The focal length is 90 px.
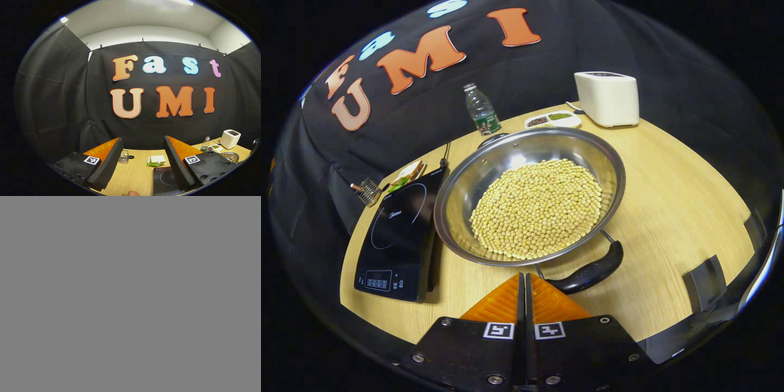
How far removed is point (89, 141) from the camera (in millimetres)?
696

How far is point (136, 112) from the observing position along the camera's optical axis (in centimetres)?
75.4

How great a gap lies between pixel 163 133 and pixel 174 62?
0.781m

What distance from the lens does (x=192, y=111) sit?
636 millimetres

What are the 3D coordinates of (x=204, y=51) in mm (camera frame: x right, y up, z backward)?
(900, 686, -627)

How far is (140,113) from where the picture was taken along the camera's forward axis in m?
0.747

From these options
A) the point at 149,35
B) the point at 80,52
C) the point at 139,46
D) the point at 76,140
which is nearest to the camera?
the point at 76,140

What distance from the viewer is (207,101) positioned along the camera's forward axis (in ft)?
1.987

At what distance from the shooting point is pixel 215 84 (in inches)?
22.78

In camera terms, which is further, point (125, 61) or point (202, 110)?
point (125, 61)

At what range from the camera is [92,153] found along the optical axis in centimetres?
8.3

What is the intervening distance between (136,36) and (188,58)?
1.008 m

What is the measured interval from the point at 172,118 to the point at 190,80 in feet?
1.474

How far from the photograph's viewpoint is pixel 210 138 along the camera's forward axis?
1.790 ft

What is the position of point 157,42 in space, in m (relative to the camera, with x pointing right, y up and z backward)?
(0.291, 0.750, -0.796)

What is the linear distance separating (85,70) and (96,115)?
1.868ft

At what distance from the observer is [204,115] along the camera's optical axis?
607 mm

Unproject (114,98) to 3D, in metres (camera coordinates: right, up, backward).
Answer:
(-0.148, -0.004, -0.811)

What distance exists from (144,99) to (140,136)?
0.388m

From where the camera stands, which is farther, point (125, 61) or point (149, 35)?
point (149, 35)

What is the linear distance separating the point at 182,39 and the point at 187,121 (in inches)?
61.51

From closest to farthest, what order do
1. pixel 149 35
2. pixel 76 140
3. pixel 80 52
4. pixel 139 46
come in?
pixel 76 140 < pixel 80 52 < pixel 139 46 < pixel 149 35
